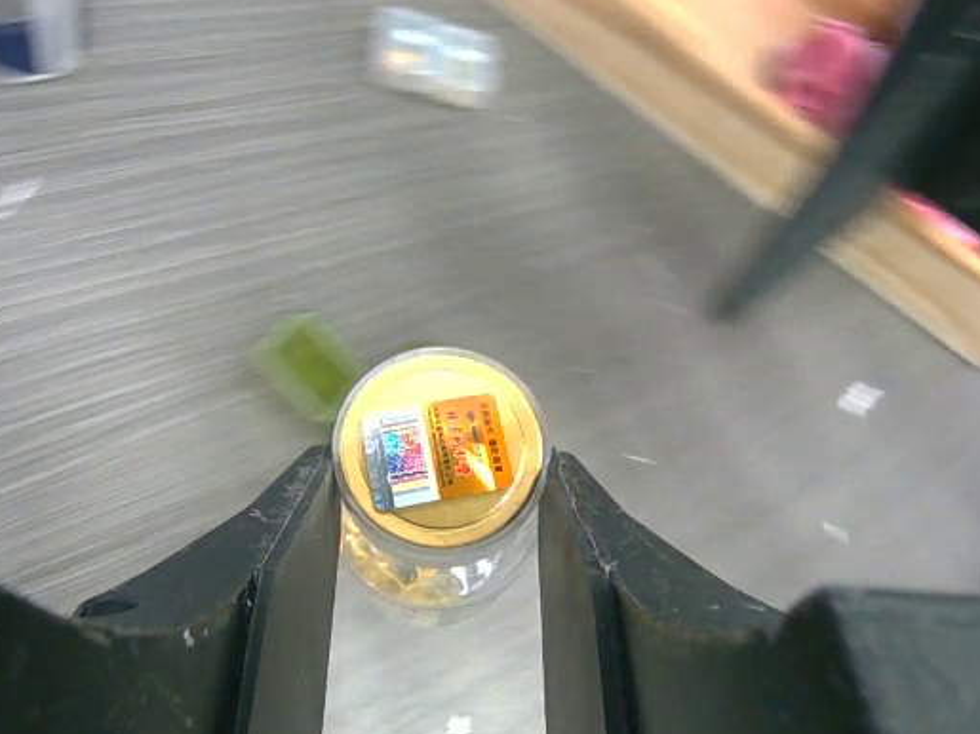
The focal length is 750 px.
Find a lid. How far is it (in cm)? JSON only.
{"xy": [440, 445], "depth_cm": 13.3}
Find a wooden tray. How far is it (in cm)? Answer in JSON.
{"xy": [682, 48], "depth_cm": 41.2}
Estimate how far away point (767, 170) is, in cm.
44.7
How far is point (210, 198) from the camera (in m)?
0.327
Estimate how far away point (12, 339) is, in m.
0.276
